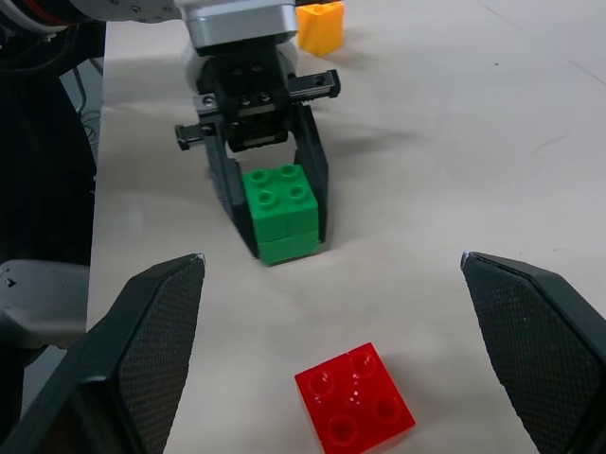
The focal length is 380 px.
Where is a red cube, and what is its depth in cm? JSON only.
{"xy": [358, 411], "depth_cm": 12.1}
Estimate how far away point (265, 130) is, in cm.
21.4
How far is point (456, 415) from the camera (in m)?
0.14
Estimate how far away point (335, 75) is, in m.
0.21
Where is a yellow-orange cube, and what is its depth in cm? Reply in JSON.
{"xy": [320, 21], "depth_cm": 30.7}
